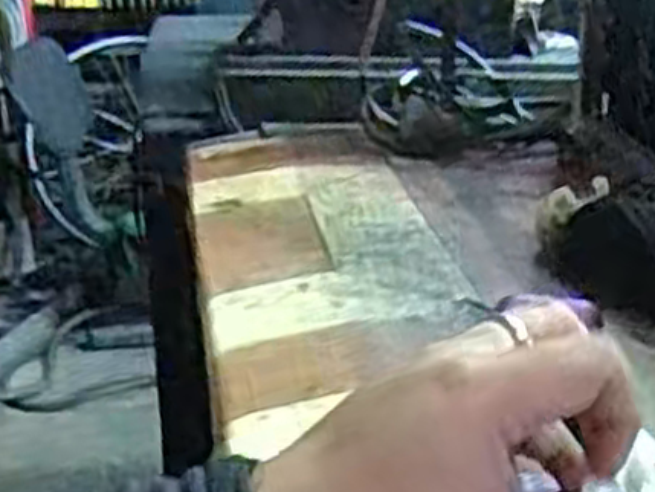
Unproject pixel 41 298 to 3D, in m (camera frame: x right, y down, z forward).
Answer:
(-0.647, 0.124, 2.799)

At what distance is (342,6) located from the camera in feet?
2.992

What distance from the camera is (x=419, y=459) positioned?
0.303 m

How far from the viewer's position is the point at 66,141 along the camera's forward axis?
8.541ft

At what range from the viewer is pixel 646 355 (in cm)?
48.4

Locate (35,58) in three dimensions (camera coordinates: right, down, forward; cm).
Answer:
(-59.4, -38.5, 254.5)

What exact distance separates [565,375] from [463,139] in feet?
1.649

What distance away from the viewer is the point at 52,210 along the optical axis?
2.907 m

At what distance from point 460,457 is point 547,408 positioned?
0.027 metres

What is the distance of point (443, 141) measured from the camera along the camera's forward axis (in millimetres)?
796

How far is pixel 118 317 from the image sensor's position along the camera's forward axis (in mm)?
2579

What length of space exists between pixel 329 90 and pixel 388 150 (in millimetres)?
123

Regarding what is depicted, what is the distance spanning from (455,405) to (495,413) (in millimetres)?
11

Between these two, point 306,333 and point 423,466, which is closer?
point 423,466

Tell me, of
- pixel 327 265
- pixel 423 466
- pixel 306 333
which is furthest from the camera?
pixel 327 265

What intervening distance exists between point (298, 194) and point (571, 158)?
8.55 inches

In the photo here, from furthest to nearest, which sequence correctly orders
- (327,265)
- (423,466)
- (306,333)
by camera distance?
1. (327,265)
2. (306,333)
3. (423,466)

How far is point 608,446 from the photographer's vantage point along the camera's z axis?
0.324 meters

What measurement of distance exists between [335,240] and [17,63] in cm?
202.9

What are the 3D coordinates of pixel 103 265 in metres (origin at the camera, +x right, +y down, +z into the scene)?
(-0.519, 0.047, 2.846)

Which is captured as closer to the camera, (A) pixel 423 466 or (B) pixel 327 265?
(A) pixel 423 466

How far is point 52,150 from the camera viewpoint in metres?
2.636
